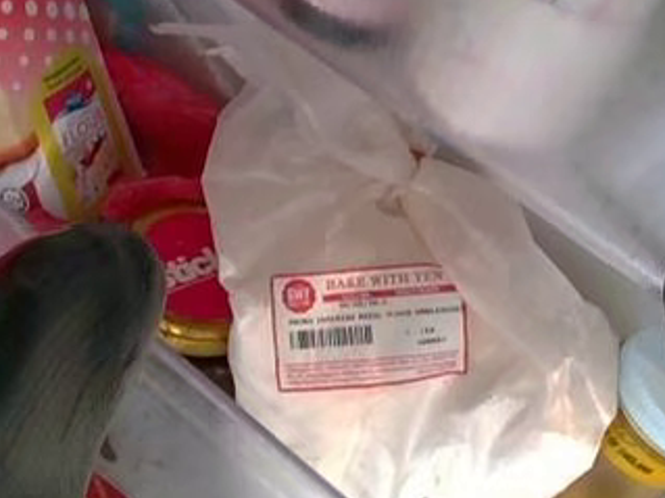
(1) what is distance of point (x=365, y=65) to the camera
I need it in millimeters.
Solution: 180 millimeters or so.
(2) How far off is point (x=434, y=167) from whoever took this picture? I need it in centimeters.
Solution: 28.0 centimeters.
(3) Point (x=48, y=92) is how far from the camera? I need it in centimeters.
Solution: Somewhere near 33.0 centimeters.
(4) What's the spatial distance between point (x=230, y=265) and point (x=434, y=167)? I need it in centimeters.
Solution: roughly 7.5 centimeters
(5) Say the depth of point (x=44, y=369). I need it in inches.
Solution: Around 2.8 inches.
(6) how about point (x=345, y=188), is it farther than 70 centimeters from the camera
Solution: no
